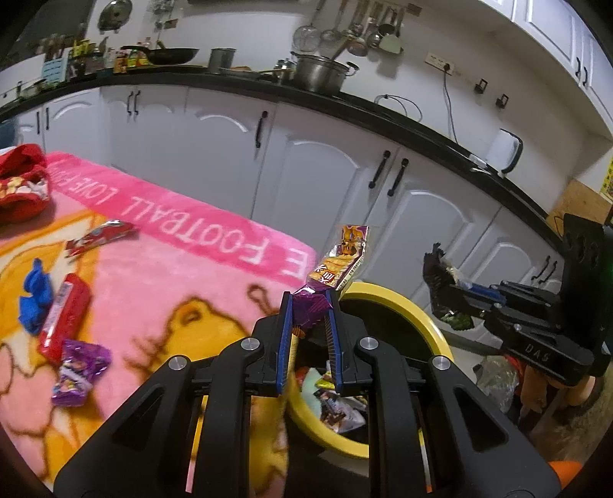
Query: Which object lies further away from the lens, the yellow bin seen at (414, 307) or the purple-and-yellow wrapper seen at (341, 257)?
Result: It's the yellow bin.
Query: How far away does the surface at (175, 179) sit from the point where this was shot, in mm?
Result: Around 921 millimetres.
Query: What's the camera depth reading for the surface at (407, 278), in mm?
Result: About 814 millimetres.
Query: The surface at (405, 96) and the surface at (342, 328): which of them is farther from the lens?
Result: It's the surface at (405, 96).
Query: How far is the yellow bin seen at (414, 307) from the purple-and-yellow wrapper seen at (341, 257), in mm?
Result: I get 286 millimetres.
